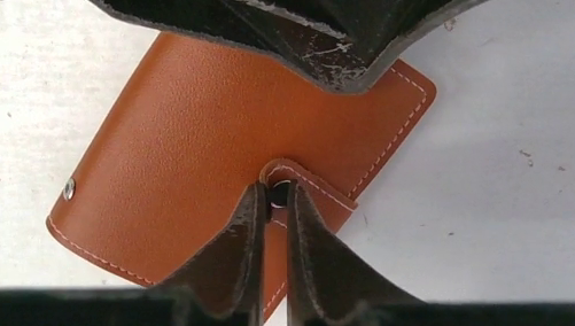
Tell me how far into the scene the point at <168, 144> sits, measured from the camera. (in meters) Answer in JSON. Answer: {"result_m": 0.152}
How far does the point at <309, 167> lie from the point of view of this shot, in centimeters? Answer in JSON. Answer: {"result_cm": 15.6}
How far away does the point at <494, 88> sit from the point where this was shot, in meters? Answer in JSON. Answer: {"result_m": 0.166}
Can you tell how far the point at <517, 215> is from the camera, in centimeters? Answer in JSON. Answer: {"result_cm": 18.7}
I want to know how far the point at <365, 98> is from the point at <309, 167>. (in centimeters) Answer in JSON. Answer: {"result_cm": 2.8}
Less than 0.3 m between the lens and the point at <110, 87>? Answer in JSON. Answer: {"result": true}
